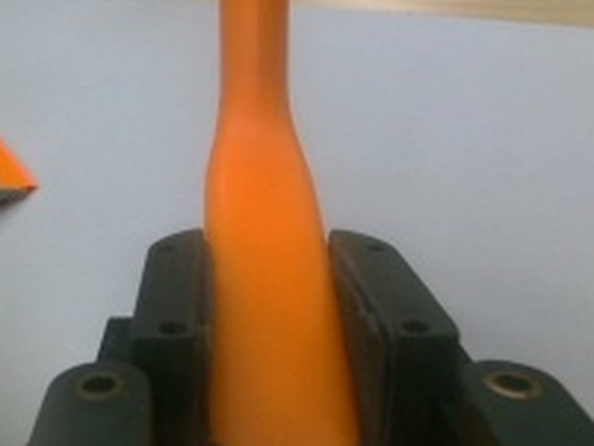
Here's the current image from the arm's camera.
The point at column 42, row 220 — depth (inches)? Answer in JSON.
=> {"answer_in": 10.9}
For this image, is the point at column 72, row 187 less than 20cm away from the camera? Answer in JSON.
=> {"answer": false}
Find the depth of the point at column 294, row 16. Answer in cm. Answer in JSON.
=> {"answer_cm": 38.2}
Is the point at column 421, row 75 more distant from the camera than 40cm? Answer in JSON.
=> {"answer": false}
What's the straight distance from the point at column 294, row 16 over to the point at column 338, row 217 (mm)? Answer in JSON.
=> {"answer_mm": 176}
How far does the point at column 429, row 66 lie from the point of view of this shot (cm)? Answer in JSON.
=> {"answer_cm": 32.1}
